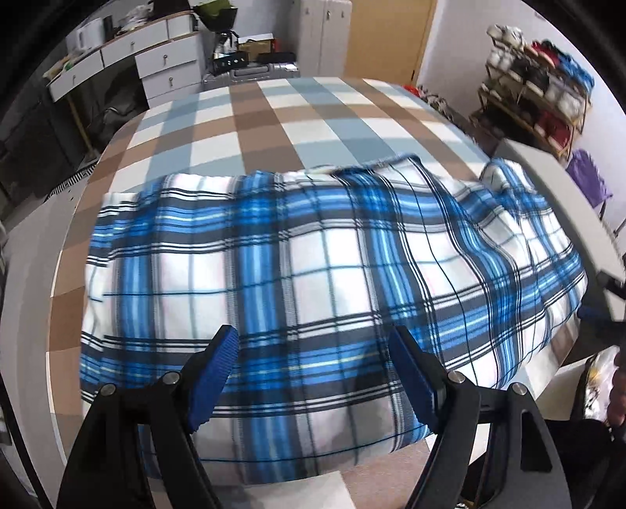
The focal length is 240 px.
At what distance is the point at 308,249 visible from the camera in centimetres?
16.0

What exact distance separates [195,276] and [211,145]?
0.730 feet

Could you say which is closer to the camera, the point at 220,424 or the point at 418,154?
the point at 220,424

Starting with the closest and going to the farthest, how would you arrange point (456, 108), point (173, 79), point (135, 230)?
point (135, 230)
point (173, 79)
point (456, 108)

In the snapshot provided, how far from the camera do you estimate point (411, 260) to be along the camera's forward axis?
0.551 ft

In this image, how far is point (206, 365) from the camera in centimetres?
8.6

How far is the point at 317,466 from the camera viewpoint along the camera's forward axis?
0.107 m

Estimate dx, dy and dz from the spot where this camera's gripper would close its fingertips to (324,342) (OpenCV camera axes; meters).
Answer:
(0.008, 0.010, 0.008)

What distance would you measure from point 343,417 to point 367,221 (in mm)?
133

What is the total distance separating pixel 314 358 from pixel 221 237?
0.339 ft

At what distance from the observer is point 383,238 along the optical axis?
17.1 centimetres

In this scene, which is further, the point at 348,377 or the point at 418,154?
the point at 418,154

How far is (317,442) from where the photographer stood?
0.112 meters

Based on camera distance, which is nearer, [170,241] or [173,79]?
[170,241]

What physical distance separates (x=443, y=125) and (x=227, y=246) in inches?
18.80

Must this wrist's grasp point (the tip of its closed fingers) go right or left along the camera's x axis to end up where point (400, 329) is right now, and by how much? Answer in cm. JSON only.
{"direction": "right", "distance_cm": 4.5}

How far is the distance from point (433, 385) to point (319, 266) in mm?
100

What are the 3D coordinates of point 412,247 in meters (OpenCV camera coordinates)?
(0.076, -0.013, 0.174)

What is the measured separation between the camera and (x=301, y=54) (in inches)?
38.74

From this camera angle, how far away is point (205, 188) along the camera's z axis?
0.584 feet

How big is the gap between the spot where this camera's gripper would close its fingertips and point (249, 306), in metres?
0.043

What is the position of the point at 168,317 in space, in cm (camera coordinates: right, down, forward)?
(-9.3, 3.4, 13.6)

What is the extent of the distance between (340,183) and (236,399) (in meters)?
0.172

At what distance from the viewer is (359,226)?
170mm

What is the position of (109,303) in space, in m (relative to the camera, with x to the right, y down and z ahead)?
(-0.145, 0.027, 0.129)

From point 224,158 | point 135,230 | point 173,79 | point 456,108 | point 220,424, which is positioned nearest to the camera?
point 220,424

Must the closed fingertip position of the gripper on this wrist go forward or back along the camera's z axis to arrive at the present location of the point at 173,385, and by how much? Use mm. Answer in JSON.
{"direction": "back", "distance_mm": 59}
